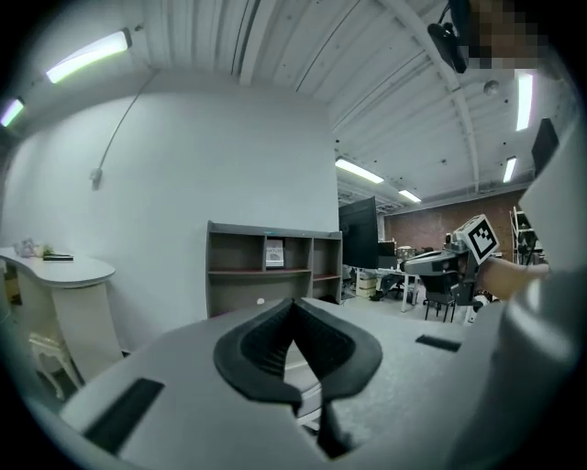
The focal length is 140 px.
Point (x=319, y=131) appears at a camera distance of 47.1 in.
In camera coordinates, point (x=319, y=292) has a depth of 40.8 in.
Taking depth into account, point (x=185, y=193) and point (x=278, y=137) are 32.6 in apart.
